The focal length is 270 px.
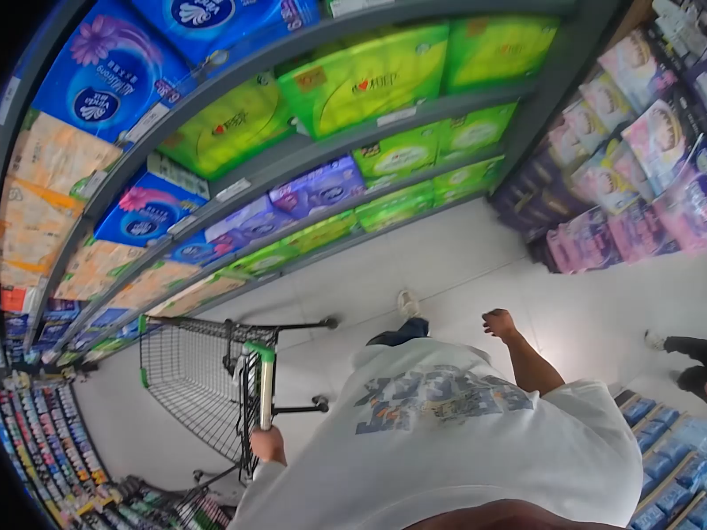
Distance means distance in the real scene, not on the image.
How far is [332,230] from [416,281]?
1.707 ft

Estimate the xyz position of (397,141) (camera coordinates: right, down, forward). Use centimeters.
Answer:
(11.9, -35.3, 71.3)

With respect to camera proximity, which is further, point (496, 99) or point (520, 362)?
point (496, 99)

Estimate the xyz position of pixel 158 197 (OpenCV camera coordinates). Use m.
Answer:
(-0.493, -0.168, 0.537)

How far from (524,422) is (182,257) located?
1122 mm

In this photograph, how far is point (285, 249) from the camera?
1226mm

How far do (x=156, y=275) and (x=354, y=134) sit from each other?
987 mm

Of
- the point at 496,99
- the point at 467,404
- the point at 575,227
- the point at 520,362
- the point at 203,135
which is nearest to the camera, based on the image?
the point at 467,404

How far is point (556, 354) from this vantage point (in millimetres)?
1171

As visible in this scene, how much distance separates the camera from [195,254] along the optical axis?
92.6cm

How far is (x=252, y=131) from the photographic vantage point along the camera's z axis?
583 mm

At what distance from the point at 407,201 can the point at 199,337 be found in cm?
119.4

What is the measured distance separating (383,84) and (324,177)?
340 mm

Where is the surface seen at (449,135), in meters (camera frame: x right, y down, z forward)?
(0.284, -0.402, 0.729)

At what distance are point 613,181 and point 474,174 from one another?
2.231 ft

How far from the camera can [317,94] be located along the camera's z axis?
0.441m

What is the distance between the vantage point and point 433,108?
1.932ft

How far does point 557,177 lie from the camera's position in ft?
2.171

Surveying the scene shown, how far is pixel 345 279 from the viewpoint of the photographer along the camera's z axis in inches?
57.32

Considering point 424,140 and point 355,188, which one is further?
point 355,188

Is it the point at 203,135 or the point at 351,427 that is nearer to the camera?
the point at 351,427

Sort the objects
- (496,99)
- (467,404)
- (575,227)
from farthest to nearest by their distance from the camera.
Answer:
1. (575,227)
2. (496,99)
3. (467,404)

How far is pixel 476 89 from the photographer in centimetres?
54.3
